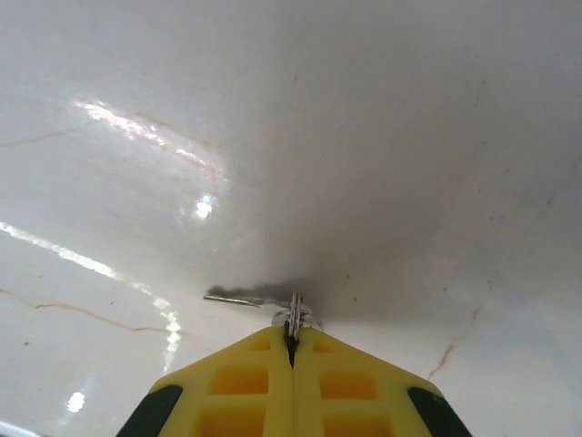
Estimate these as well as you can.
<question>I need to know if the spot at [457, 375] is closer than 20 centimeters to the camera.</question>
<answer>Yes</answer>
<question>how much behind the spot at [411, 104] is the spot at [75, 216]
Use centimetres. Just the number.</question>
<answer>2.0</answer>
<question>From this vantage point, how far off is the key near [294, 317]? Use centimetres. Just the number.</question>
<answer>9.2</answer>
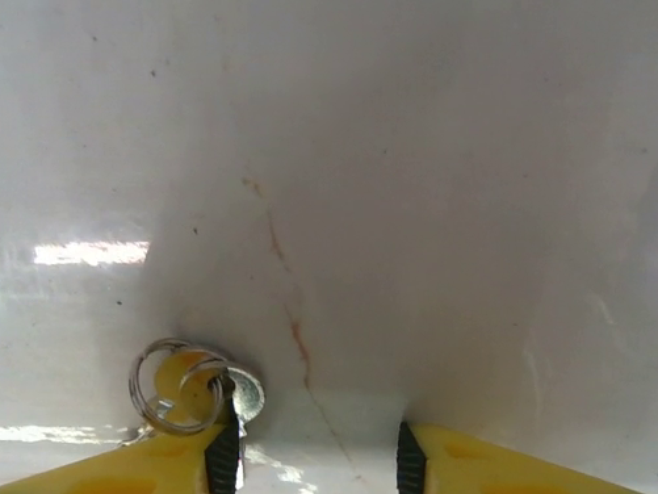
<question>I need to know if the key near [243, 394] is closer than 19 centimeters to the camera.</question>
<answer>Yes</answer>
<question>From this vantage point, how far off is the spot at [422, 287]? Use centimetres. Just the number.</question>
<answer>7.9</answer>
